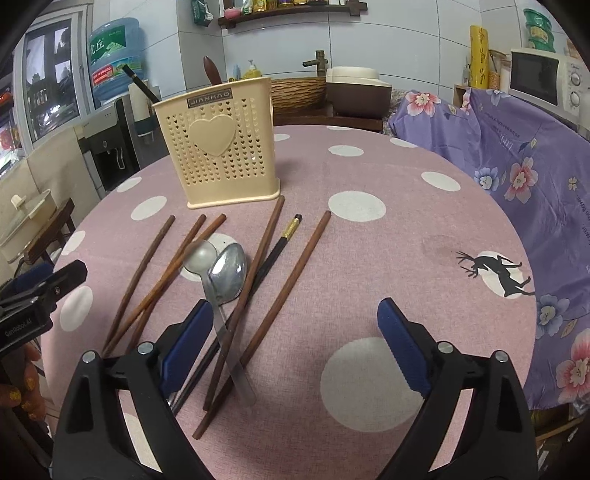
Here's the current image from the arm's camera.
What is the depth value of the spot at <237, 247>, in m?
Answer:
0.197 m
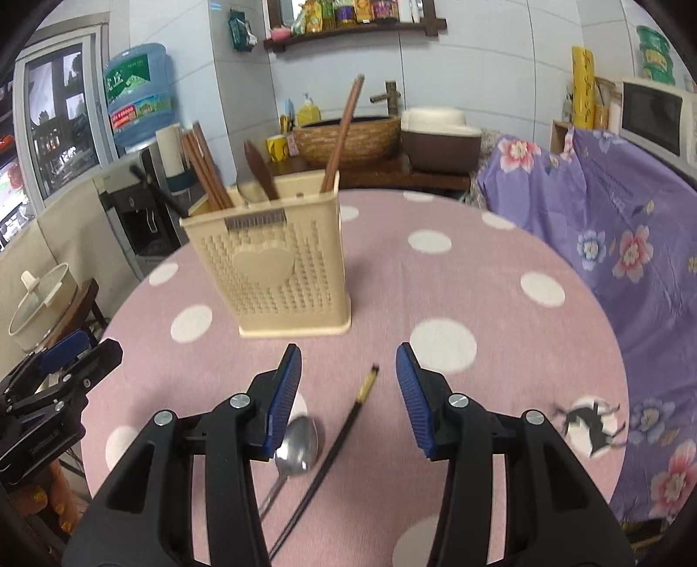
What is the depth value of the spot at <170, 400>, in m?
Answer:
0.228 m
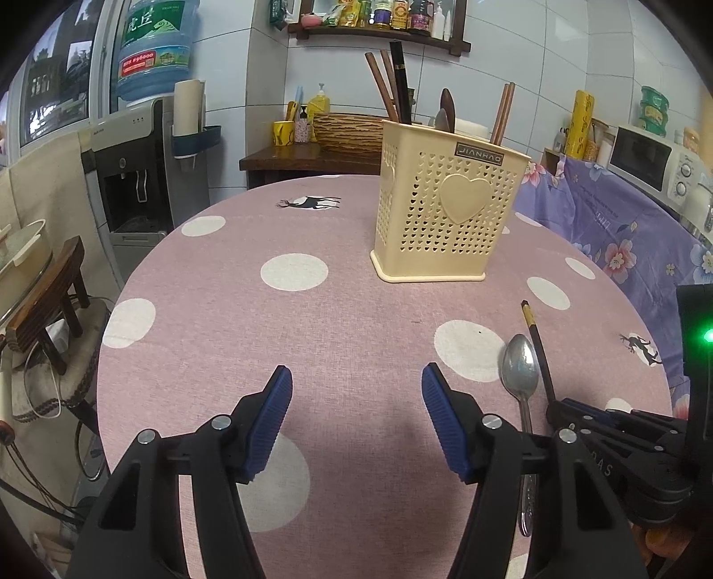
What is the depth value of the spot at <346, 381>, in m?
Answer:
0.184 m
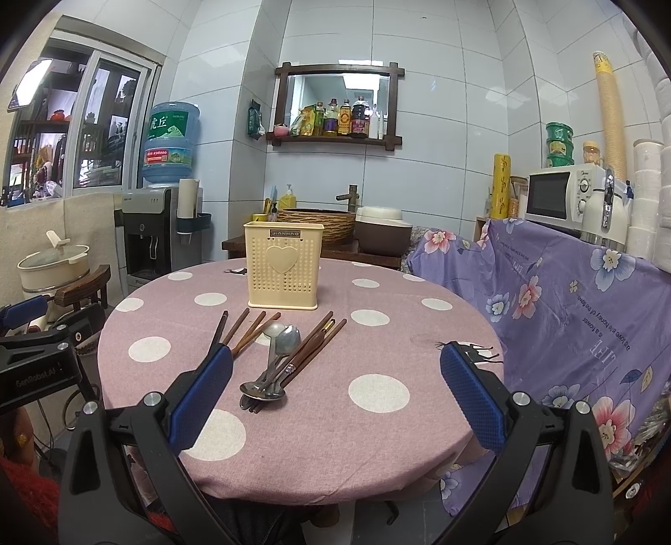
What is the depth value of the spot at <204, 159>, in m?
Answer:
1.072 m
